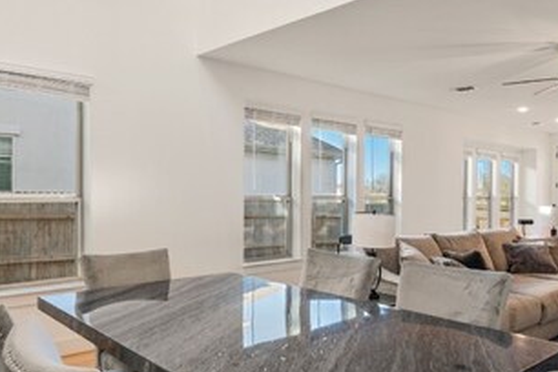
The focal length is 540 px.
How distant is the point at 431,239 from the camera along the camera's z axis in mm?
5069

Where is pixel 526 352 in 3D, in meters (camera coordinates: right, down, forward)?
(0.72, 0.49, 1.58)

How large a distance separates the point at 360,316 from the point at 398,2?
2411mm

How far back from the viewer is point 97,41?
13.8 ft

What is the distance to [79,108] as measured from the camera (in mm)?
4191

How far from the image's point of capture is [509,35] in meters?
4.33

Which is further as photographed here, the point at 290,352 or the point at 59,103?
the point at 59,103

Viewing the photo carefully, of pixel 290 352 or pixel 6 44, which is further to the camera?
pixel 6 44

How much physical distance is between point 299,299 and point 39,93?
2692 millimetres

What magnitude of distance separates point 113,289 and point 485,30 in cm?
337

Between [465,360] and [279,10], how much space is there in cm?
316

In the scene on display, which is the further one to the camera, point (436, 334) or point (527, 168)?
point (527, 168)

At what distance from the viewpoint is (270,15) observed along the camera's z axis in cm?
412

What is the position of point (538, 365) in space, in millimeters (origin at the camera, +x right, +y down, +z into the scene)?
(707, 493, 1482)

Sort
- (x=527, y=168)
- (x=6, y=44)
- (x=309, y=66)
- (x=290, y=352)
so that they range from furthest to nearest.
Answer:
(x=527, y=168)
(x=309, y=66)
(x=6, y=44)
(x=290, y=352)

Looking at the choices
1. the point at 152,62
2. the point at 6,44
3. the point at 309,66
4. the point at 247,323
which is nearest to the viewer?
the point at 247,323

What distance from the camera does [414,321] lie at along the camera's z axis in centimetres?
193

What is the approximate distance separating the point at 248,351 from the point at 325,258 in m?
1.35

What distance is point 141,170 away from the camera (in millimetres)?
4455

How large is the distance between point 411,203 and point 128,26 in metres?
4.42

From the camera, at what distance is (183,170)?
4.75 meters

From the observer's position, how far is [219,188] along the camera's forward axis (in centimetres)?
504

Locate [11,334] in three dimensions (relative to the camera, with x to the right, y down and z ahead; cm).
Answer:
(-58, 32, 113)
